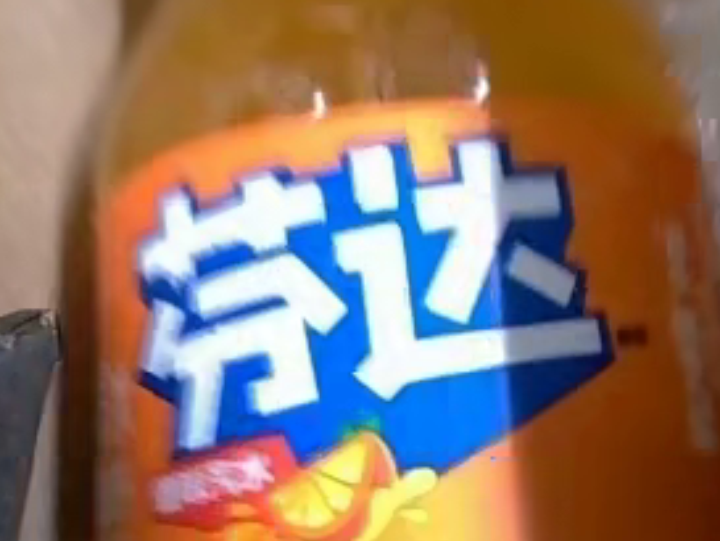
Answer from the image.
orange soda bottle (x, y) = (399, 275)
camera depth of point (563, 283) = 8.3 cm
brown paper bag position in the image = Not in the image
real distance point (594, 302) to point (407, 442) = 1.9 cm
